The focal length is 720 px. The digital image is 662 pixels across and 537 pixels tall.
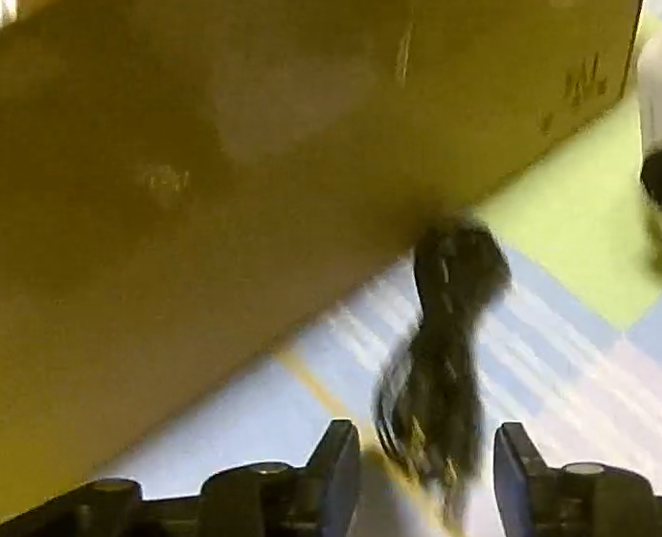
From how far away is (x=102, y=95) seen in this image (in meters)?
0.12

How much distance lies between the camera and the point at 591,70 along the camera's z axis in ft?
0.70

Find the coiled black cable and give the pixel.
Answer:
[443,345]

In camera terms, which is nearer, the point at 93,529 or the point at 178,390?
the point at 93,529

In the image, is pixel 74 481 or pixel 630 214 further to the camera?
pixel 630 214

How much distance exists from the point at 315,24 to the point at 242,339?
0.280ft

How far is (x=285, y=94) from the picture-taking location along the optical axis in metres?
0.14

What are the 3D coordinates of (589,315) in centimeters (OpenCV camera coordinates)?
(7.3, 1.3, 19.4)

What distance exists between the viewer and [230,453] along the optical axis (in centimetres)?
18.5

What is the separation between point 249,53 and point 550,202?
128 millimetres

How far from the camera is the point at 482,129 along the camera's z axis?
0.638ft

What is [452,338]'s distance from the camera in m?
0.18

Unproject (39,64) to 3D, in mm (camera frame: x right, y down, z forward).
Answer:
(-46, -31, 103)

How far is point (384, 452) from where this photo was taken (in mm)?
178

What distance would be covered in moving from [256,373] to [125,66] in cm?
10.7

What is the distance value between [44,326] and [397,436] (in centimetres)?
8.5

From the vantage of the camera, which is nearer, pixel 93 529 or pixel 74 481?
pixel 93 529

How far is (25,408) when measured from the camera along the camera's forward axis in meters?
0.15
